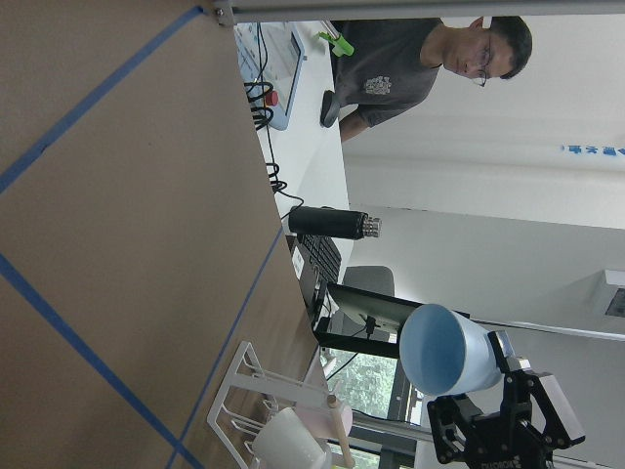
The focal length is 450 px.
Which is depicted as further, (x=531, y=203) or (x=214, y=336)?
(x=531, y=203)

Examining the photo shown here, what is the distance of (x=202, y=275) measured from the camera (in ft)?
1.93

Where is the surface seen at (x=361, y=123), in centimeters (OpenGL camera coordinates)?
(19.4, 45.1, -180.4)

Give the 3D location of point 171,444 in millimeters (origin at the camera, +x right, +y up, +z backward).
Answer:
(-175, -256, -560)

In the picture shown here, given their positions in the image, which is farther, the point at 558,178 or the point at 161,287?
the point at 558,178

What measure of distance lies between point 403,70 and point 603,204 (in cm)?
134.0

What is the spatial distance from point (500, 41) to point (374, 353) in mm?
1005

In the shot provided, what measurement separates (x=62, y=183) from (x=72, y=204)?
0.81 inches

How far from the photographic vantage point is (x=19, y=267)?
1.114ft

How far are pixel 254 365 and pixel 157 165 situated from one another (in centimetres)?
41.4

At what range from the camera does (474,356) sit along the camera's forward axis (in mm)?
437

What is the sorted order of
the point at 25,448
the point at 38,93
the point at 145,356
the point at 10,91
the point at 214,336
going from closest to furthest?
1. the point at 10,91
2. the point at 38,93
3. the point at 25,448
4. the point at 145,356
5. the point at 214,336

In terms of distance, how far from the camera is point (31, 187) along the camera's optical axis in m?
0.34

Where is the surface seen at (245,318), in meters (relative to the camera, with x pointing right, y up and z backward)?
(-0.107, -0.129, -0.723)

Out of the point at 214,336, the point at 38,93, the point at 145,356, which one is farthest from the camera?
the point at 214,336

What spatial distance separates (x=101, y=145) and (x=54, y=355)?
0.18 metres

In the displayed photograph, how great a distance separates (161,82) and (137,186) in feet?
0.37

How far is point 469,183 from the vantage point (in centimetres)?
245.8

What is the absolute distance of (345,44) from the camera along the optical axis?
1129mm

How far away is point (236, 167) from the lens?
2.105ft

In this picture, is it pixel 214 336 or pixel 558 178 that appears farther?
pixel 558 178

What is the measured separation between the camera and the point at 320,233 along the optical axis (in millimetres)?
1129

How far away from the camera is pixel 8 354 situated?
0.34 m
